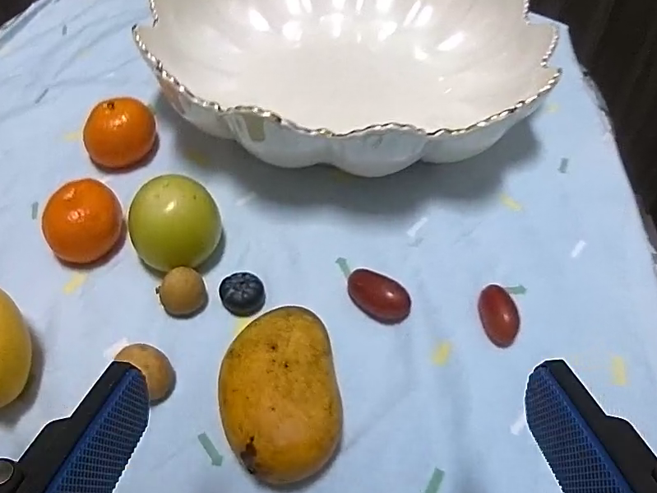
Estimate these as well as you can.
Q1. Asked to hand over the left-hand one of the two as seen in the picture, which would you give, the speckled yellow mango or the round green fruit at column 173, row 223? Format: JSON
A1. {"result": "the round green fruit"}

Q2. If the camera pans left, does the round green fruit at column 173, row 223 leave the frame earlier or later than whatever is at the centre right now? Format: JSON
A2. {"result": "later"}

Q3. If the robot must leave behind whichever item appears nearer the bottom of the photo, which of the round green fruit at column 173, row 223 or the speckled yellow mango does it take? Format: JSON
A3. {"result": "the round green fruit"}

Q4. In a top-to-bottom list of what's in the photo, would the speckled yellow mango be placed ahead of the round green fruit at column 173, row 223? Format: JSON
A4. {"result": "no"}

